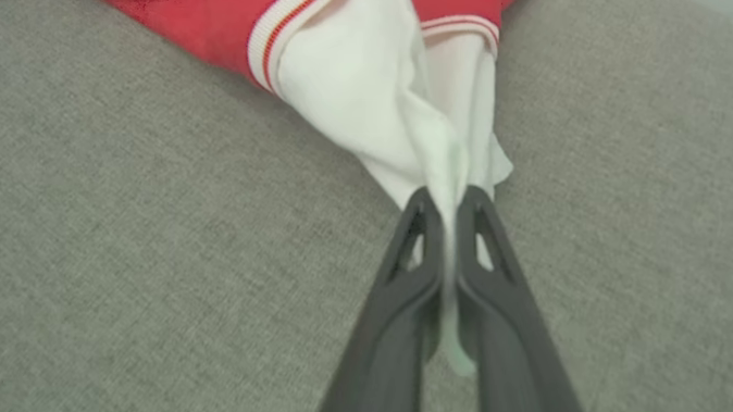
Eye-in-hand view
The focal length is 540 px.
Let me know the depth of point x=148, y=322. Roughly 181 millimetres
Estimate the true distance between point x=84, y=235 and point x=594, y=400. Roughly 178 millimetres
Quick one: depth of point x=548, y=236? Roughly 189 millimetres
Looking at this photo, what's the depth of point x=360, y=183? Roughly 201 millimetres
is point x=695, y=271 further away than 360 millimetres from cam No
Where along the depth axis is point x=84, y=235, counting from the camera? Roughly 196 millimetres
